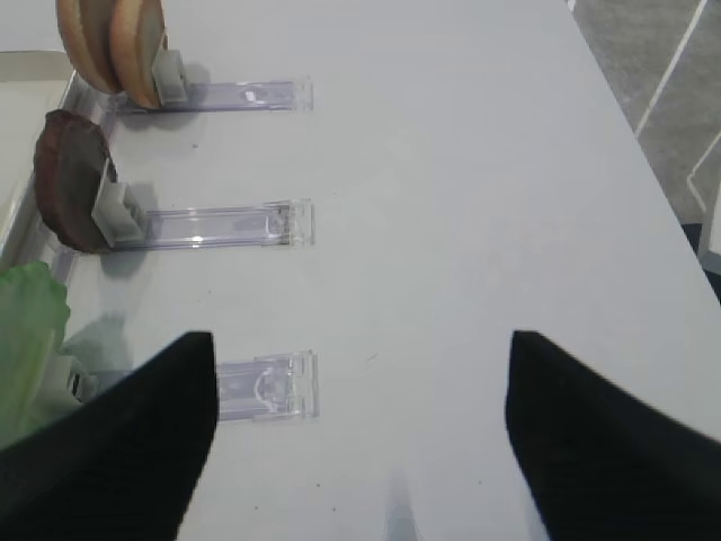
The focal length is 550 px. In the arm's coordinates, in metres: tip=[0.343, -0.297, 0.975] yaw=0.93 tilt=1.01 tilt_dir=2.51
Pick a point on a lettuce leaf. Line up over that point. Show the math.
Lettuce leaf: at (28, 339)
Going straight down, the gripper lands at: (361, 530)
Gap right in the picture ≈ -0.149 m
Gap up in the picture ≈ 0.063 m
Picture right, in the arm's axes = (cos(yaw), sin(yaw)) = (cos(0.93), sin(0.93)) = (0.598, 0.802)
Picture up, in the arm's axes = (-sin(yaw), cos(yaw)) = (-0.802, 0.598)
Move = gap right × picture right + gap up × picture up = -0.149 × (0.598, 0.802) + 0.063 × (-0.802, 0.598) = (-0.140, -0.082) m
New position = tip + move = (0.343, -0.297) + (-0.140, -0.082) = (0.203, -0.379) m
Distance to move = √((-0.140)² + (-0.082)²) = 0.162 m
Already lined up (within 0.02 m)? 0.162 ≥ 0.02, so no
